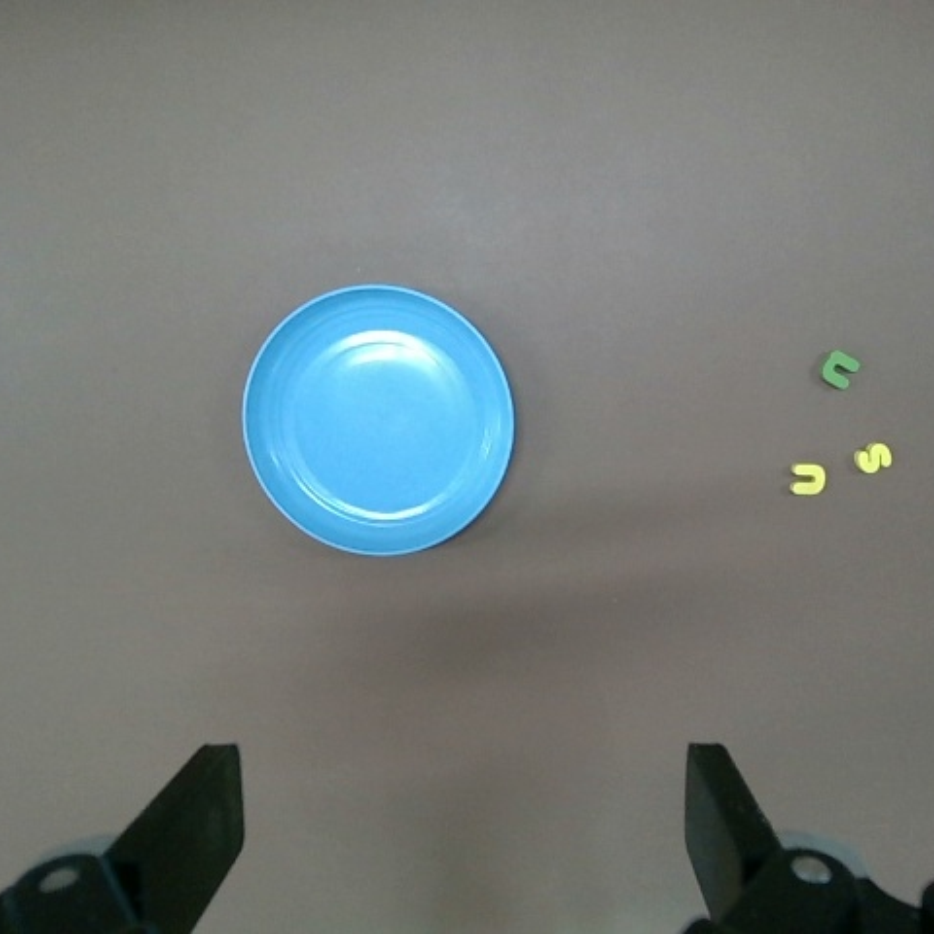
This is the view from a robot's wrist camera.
How far must the end effector travel sideways and vertically to aim directly at the blue plate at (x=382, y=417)? -> 8.9 centimeters to the left, then 7.0 centimeters up
How far is it, along the gripper's heading, from the fingertips to the blue plate? -> 40.9 centimeters
